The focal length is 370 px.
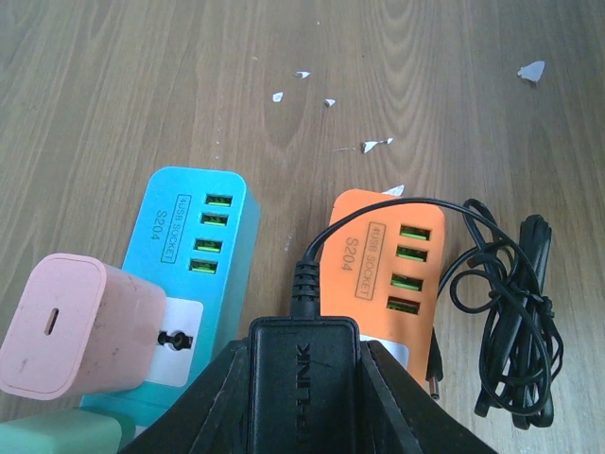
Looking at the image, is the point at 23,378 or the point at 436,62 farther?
the point at 436,62

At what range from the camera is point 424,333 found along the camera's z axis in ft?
0.467

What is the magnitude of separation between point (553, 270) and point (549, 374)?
95 millimetres

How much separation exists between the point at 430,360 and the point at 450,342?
31 millimetres

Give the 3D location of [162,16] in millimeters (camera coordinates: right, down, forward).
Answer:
(-96, -148, 254)

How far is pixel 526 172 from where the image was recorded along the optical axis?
0.634ft

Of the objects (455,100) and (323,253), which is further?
(455,100)

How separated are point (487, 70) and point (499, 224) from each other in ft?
0.320

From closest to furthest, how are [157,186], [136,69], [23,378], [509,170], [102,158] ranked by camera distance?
[23,378], [157,186], [509,170], [102,158], [136,69]

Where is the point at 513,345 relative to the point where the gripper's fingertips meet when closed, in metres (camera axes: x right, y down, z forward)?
(0.061, -0.001, 0.012)

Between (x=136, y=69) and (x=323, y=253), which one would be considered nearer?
(x=323, y=253)

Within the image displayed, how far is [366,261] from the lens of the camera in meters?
0.153

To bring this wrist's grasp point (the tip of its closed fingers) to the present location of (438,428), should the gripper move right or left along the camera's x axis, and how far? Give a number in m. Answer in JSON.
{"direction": "right", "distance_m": 0.020}

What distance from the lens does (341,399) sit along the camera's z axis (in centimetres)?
6.1

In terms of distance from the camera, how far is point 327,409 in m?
0.059

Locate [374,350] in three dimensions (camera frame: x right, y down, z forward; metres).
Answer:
(0.017, 0.027, 0.083)

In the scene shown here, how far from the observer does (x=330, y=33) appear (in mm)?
236

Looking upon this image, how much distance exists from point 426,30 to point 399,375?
229mm

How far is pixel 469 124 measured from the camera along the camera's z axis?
0.675 ft

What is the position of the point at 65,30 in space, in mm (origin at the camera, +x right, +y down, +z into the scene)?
(-165, -140, 257)

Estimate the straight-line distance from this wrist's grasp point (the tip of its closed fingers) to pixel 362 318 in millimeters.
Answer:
56

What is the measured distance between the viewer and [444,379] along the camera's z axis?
0.164 metres

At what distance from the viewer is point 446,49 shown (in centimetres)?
22.4

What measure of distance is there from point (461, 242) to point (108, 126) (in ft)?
0.705

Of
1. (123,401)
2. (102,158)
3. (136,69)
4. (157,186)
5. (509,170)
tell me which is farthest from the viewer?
(136,69)

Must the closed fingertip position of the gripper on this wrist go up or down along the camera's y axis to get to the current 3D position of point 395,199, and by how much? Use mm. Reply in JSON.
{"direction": "up", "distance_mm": 48}

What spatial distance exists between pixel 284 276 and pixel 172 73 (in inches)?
6.01
